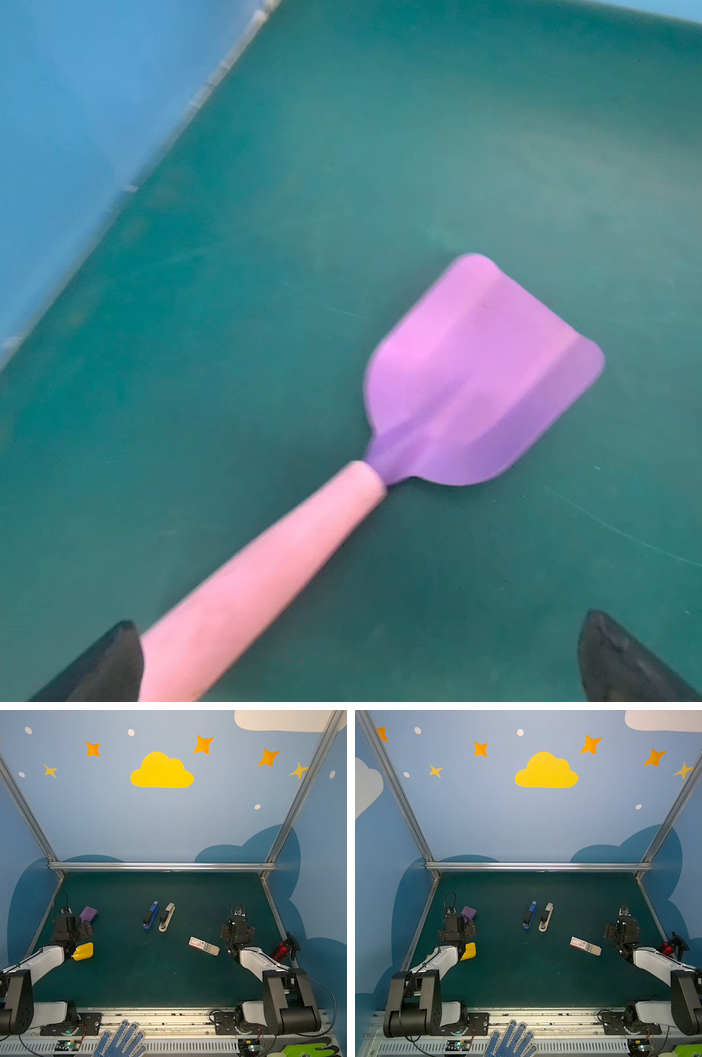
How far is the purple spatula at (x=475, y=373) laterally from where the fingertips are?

5.1 cm right

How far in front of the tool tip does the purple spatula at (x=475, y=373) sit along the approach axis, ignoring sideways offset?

9.7 cm

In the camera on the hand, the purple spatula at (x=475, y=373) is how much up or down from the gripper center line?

1.2 cm up

